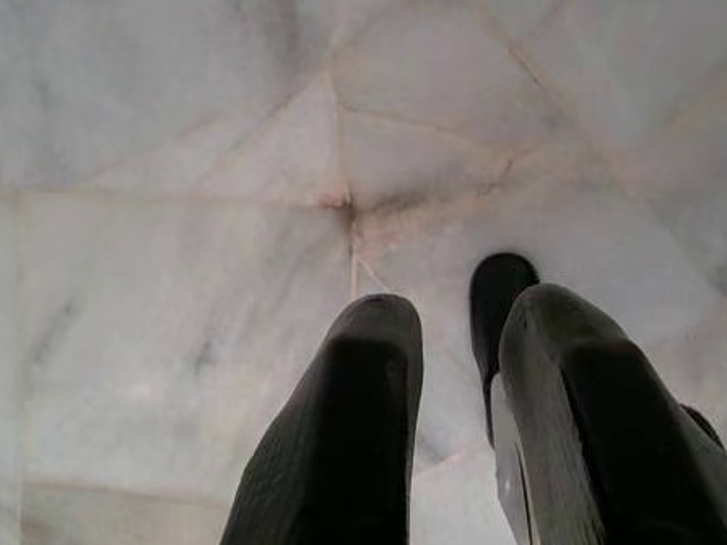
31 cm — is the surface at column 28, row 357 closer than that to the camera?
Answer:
no
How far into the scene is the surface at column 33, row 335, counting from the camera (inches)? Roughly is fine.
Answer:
approx. 30 in
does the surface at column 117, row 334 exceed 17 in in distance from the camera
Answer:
yes
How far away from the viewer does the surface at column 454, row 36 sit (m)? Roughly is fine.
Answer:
approx. 0.64 m
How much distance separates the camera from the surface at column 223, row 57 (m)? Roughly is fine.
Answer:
approx. 0.69 m
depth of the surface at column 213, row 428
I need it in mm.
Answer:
approx. 728 mm
